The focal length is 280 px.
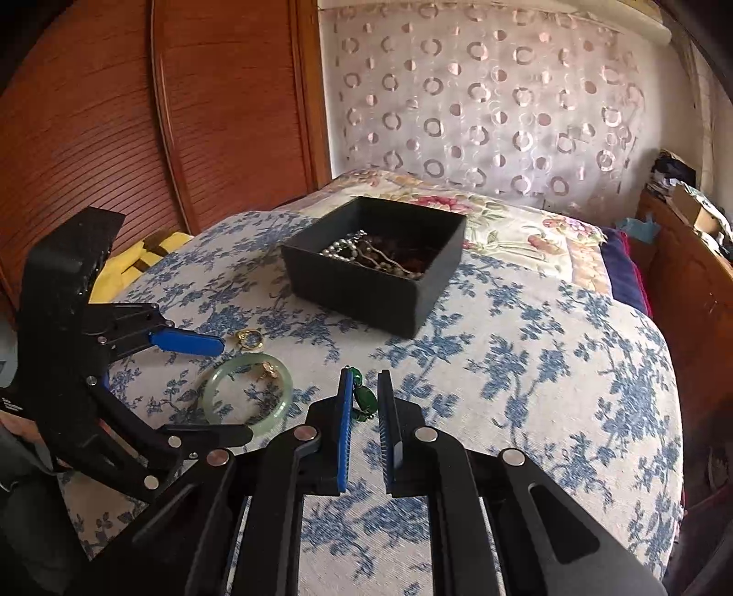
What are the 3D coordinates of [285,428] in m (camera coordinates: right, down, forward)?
(-0.052, 0.077, 0.167)

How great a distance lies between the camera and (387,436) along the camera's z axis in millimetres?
80

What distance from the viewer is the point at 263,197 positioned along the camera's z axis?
1.10m

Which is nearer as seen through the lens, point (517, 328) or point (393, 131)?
point (517, 328)

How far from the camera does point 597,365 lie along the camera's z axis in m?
0.17

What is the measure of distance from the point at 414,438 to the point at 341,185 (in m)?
1.35

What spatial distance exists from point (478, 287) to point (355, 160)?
223.2 centimetres

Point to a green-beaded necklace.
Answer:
[363,398]

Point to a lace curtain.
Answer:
[481,92]

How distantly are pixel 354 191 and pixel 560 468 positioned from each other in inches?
49.92

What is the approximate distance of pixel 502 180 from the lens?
1.68 m

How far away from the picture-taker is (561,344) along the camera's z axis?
19.6 cm

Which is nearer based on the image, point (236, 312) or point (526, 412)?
point (526, 412)

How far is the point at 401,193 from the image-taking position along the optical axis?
48.83 inches

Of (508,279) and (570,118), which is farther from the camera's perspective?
(570,118)

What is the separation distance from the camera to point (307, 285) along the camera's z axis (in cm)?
24.4

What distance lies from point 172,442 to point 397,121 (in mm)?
2228

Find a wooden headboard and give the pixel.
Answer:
[137,114]

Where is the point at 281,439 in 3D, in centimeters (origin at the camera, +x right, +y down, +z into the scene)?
(-2.4, 3.8, 7.4)

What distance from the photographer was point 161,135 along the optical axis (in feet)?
1.98
